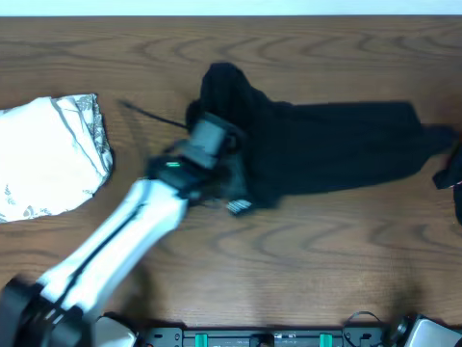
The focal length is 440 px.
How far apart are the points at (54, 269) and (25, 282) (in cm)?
2.9
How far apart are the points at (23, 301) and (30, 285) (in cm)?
1.5
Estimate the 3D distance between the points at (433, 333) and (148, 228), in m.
0.43
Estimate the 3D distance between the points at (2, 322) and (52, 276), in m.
0.06
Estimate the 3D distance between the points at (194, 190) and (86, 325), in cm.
21.5
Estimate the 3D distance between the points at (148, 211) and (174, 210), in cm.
3.3
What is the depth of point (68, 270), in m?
0.44
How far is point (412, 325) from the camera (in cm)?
69.9
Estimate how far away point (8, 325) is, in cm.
42.4
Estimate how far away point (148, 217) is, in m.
0.51
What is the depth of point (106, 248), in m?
0.47
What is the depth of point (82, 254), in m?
0.46
